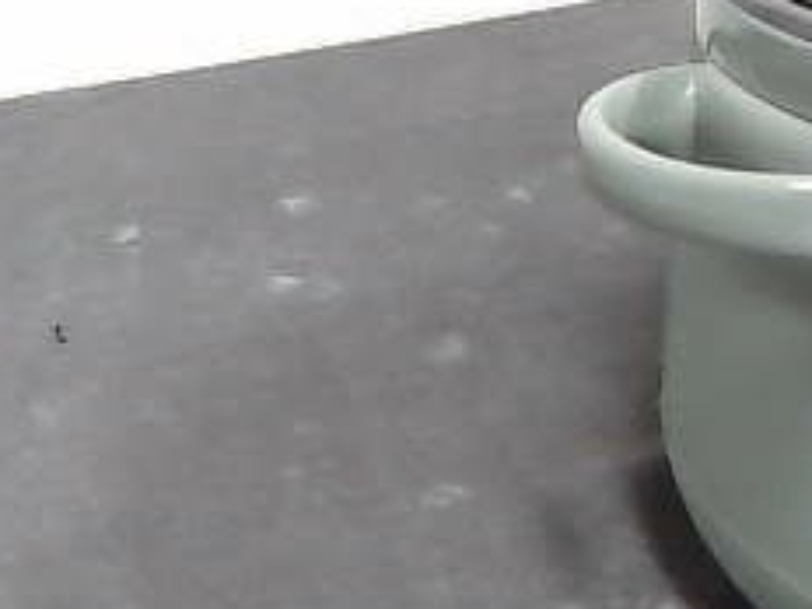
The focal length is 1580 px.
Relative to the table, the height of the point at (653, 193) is 11.9 cm.
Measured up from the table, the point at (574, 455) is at 0.0 cm.
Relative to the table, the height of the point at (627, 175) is 12.0 cm.
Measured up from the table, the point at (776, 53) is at 12.9 cm.
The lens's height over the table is 21.0 cm.
